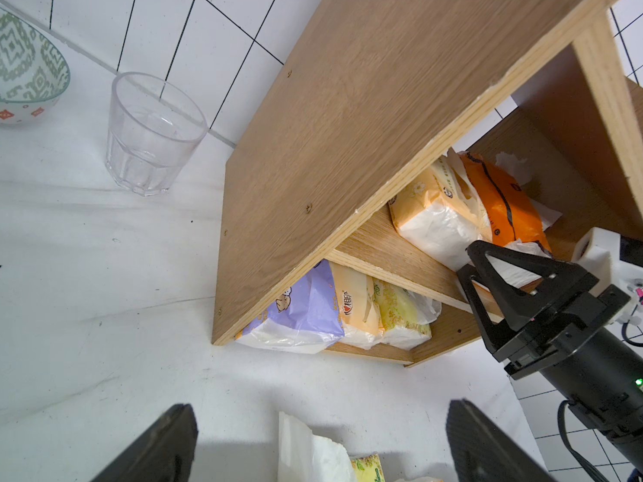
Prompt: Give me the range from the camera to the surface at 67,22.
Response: around 36.0cm

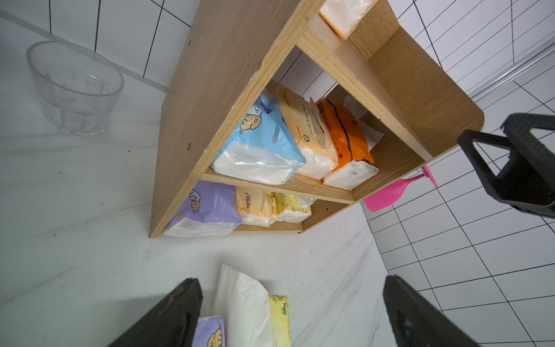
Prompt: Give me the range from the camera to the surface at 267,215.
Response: around 37.0cm

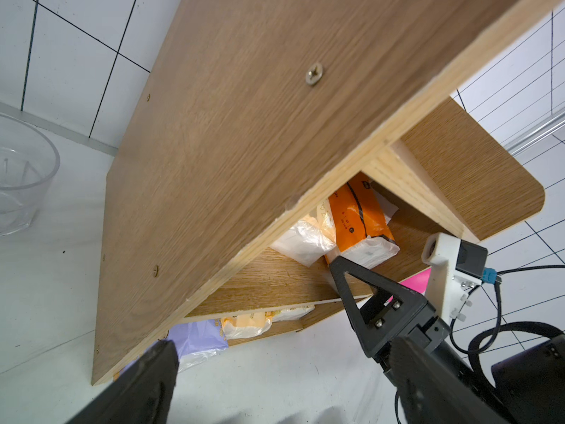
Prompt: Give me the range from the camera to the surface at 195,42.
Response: around 19.7cm

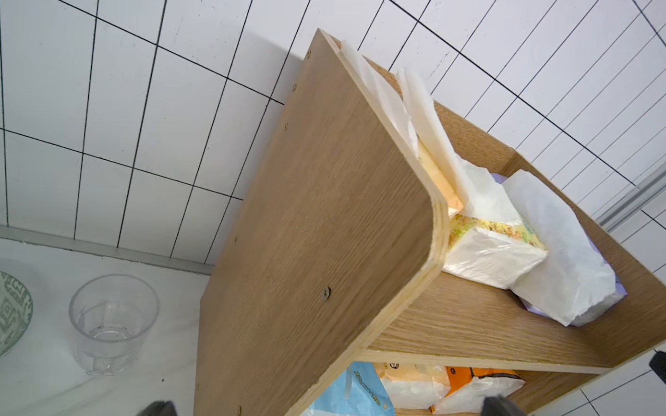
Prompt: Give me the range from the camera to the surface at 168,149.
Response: around 43.7cm

